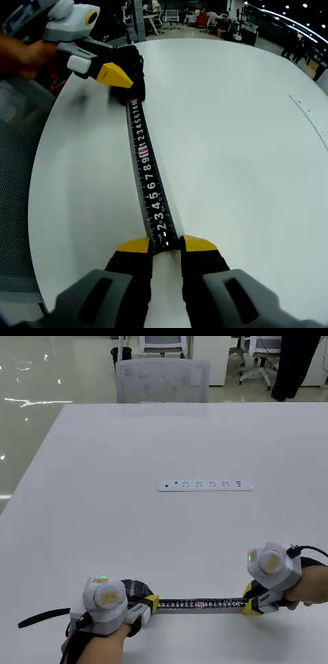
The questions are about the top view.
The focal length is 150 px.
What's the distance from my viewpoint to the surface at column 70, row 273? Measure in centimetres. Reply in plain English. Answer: Depth: 10.5 cm.
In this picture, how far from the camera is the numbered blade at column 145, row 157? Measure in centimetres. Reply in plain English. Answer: About 15.8 cm from the camera.
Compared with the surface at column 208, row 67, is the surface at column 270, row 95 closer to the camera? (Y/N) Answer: Y
